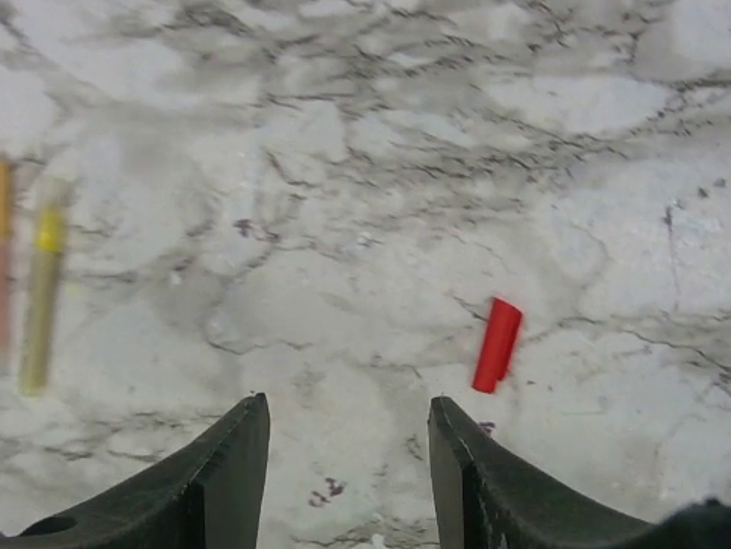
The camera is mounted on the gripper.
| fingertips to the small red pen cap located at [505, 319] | 0.132 m. |
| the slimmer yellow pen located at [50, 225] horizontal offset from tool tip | Left 0.162 m. |
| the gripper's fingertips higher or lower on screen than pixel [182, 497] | Higher. |
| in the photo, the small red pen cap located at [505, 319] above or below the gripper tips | Above. |
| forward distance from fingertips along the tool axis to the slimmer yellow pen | 0.166 m. |
